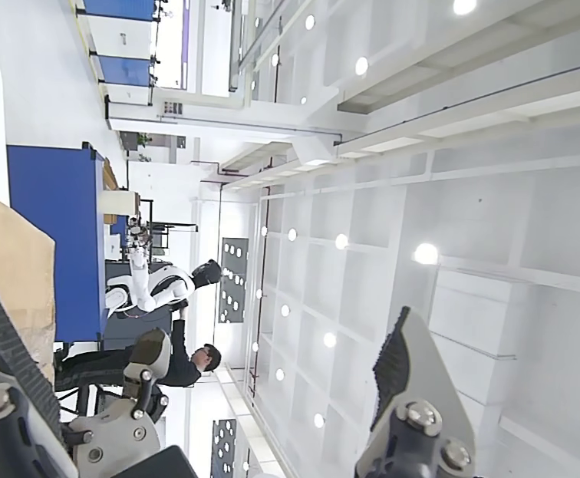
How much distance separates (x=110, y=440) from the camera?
9.91 inches

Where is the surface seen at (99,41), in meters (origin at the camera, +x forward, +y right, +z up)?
(4.732, -2.453, 2.608)

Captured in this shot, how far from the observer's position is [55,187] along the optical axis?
1021 mm

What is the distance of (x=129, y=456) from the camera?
0.840 ft

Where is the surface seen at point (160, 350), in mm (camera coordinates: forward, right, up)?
(296, -110, -95)

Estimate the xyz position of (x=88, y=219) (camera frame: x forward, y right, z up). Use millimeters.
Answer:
(1069, -618, 70)

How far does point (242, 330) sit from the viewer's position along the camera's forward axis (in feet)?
28.969

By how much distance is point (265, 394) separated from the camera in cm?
880.5

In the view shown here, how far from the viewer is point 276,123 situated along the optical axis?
7.137 m

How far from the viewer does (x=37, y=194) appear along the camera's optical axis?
1003mm

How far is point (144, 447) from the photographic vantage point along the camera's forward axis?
268mm

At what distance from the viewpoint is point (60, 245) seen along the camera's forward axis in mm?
1043
